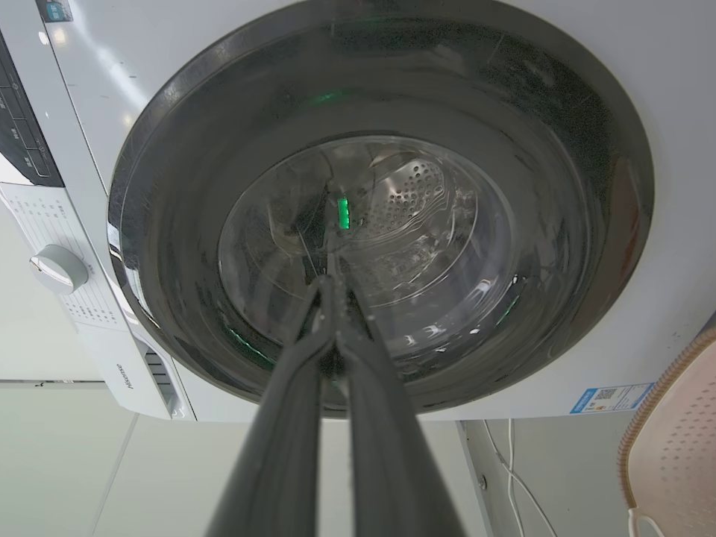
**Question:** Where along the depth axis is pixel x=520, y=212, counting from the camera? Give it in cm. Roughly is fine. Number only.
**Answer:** 34

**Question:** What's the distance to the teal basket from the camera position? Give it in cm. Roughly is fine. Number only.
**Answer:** not in frame

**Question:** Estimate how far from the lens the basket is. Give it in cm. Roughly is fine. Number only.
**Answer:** 45

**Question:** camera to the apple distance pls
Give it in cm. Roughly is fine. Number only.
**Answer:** no apple in view

